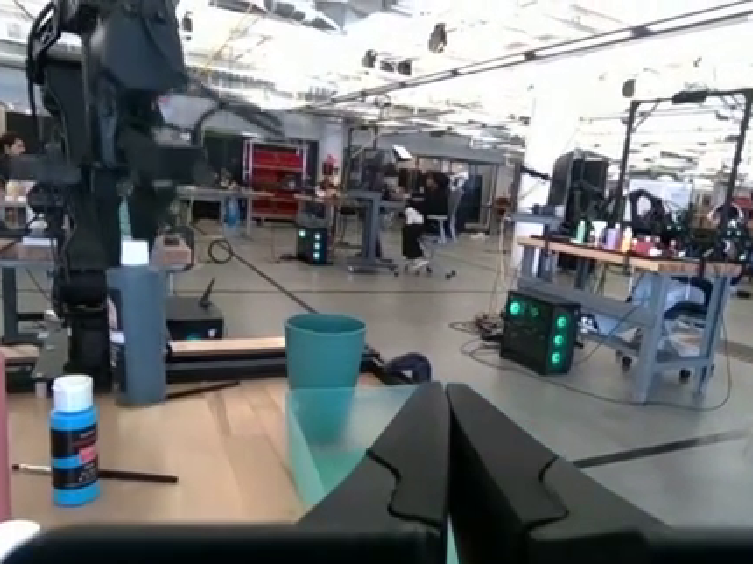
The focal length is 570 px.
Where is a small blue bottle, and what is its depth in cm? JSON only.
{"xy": [76, 484], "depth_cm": 44.2}
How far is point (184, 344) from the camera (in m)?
0.874
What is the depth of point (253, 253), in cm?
577.9
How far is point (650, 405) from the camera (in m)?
3.321
